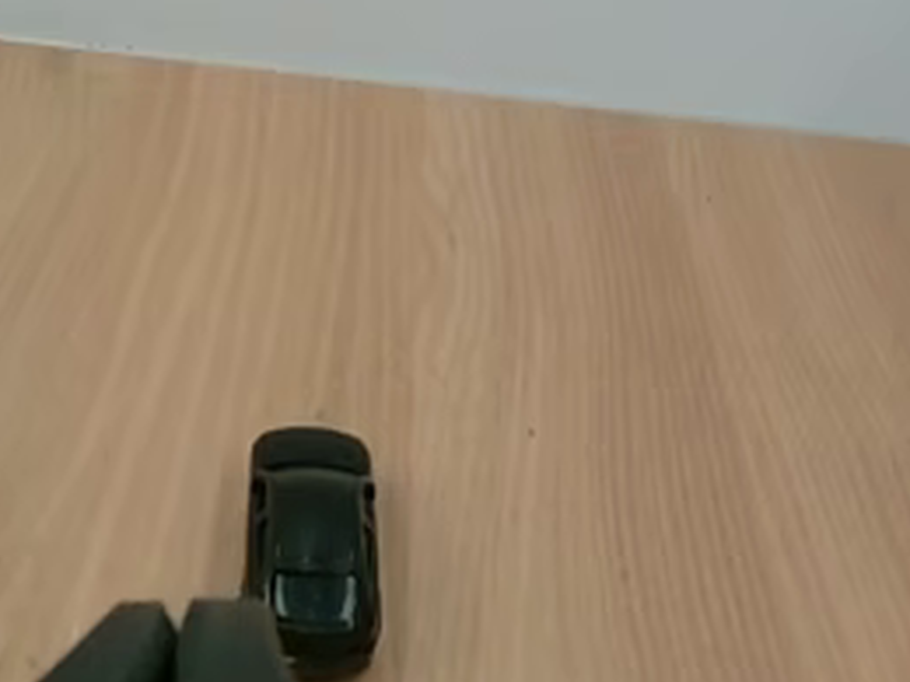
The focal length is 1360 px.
Operator: Is the car at pixel x=313, y=494 neither right of the centre nor in the exact middle of the photo?
(A) no
(B) yes
Robot: (B)
Operator: If the car at pixel x=313, y=494 is the target, which direction of camera turn would correct the aim, right or left?
(A) right
(B) left
Robot: (B)
